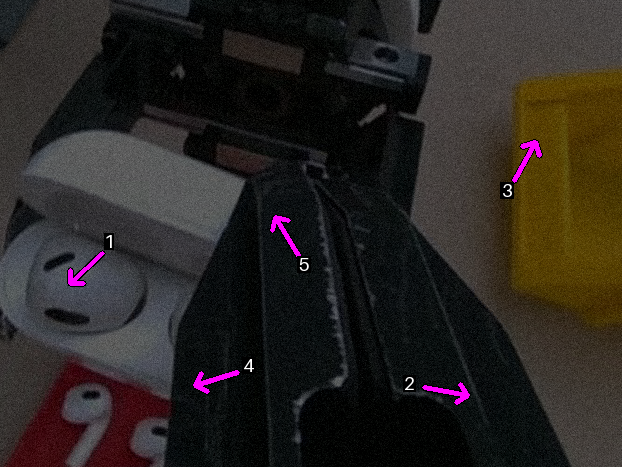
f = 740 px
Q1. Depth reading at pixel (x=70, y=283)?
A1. 12.1 cm from the camera.

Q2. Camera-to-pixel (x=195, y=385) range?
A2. 6.3 cm, roughly.

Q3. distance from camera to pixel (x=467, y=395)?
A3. The depth is 6.3 cm.

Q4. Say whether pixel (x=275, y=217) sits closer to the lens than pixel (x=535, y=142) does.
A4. yes

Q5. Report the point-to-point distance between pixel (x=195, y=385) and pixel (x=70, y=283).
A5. It's about 6.5 cm.

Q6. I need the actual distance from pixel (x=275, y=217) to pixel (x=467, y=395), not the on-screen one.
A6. 2.5 cm or so.

